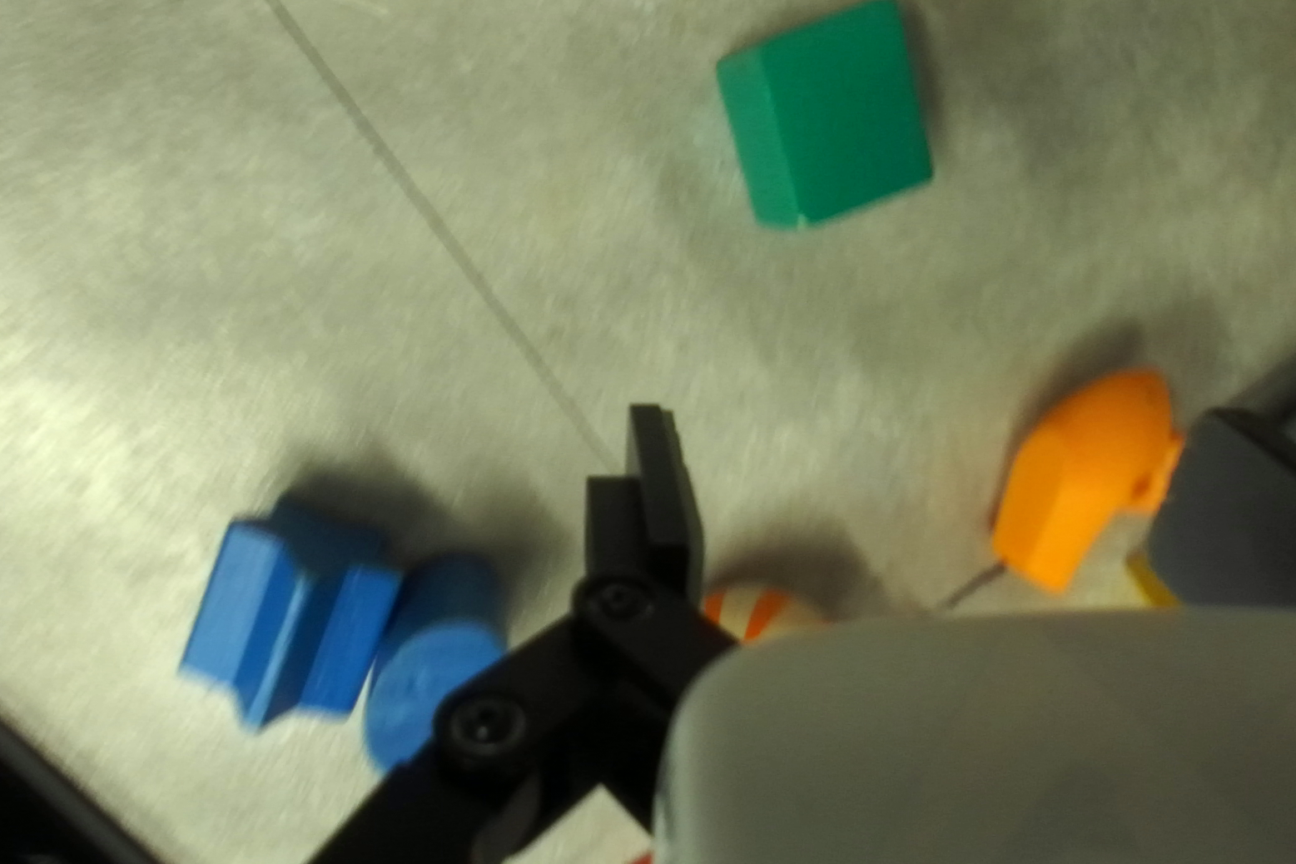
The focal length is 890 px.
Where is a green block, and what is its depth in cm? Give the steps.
Pixel: (835, 116)
Edges: (802, 24), (854, 209)
Apparent size = sqrt((854 - 802)^2 + (209 - 24)^2) = 192 px
Actual size ≈ 4.0 cm
Depth = focal length * actual size / apparent size = 890 * 4.0 / 192 = 18.5 cm
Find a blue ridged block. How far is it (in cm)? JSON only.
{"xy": [283, 607], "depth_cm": 20.2}
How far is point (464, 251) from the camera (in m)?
0.22
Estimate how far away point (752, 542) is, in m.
0.25
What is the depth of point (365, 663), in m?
0.21
